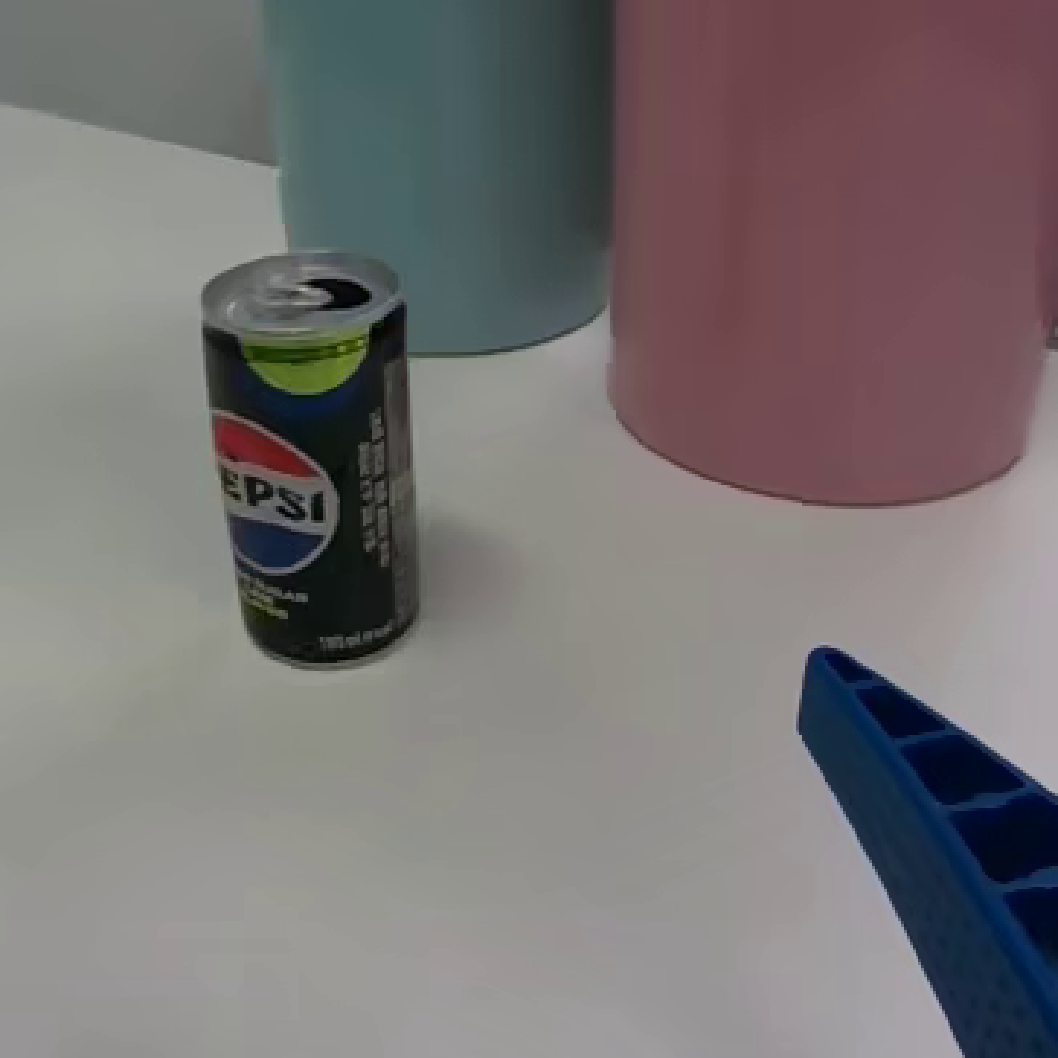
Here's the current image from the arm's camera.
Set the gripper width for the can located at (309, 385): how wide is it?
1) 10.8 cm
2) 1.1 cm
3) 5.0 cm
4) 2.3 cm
3
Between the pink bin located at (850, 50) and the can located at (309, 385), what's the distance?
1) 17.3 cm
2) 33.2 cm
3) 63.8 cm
1
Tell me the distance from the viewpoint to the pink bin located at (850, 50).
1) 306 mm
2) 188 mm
1
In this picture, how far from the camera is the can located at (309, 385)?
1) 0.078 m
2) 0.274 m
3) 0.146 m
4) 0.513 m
2
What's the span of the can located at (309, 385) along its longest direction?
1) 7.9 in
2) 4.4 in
2
